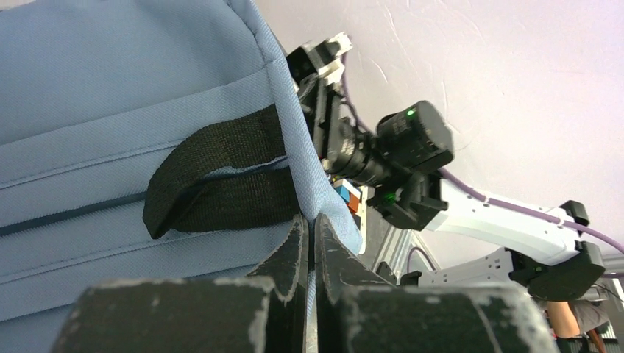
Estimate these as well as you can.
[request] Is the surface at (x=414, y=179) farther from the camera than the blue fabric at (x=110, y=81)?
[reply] yes
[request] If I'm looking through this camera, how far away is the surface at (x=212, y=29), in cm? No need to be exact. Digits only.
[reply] 19
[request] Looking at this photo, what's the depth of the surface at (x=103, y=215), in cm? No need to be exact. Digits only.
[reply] 19
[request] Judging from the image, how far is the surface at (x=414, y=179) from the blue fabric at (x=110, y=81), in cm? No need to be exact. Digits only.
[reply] 30
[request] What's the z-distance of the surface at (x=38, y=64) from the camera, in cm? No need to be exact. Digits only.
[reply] 19
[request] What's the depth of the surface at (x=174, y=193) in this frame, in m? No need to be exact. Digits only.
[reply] 0.17
